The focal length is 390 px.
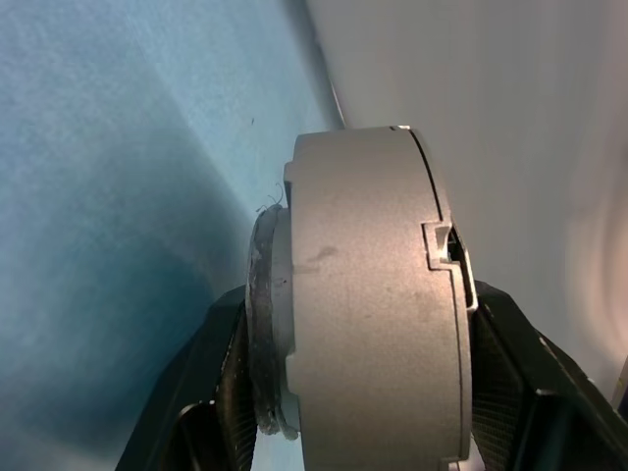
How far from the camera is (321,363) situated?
64mm

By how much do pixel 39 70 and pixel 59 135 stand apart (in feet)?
0.044

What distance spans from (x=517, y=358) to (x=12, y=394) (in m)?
0.088

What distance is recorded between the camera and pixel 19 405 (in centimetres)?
6.7

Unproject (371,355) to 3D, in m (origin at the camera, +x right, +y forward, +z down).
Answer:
(0.010, 0.065, 0.020)

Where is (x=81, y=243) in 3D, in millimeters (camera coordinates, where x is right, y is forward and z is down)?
(-50, 83, 1)

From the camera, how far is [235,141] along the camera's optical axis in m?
0.154

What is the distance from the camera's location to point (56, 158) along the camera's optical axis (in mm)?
81

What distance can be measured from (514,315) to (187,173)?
0.098 metres

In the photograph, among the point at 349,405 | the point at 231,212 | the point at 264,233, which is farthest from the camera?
the point at 231,212

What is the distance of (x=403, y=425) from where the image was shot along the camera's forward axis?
65mm

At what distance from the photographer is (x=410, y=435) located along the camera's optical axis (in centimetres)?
6.5

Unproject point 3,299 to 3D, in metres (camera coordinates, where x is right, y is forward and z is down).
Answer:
(-0.056, 0.068, 0.011)

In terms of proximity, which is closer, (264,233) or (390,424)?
(390,424)

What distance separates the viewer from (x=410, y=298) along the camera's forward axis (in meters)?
0.067

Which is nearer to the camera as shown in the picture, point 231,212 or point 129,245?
point 129,245

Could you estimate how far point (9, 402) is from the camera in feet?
0.220

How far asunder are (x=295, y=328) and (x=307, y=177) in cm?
3.0

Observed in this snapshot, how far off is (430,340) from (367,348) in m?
0.011

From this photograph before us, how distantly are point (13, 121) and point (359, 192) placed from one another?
0.069 metres

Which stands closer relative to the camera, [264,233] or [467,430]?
[467,430]

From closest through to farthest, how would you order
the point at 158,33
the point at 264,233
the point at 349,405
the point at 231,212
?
the point at 349,405 < the point at 264,233 < the point at 158,33 < the point at 231,212

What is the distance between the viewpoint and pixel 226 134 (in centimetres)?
14.7
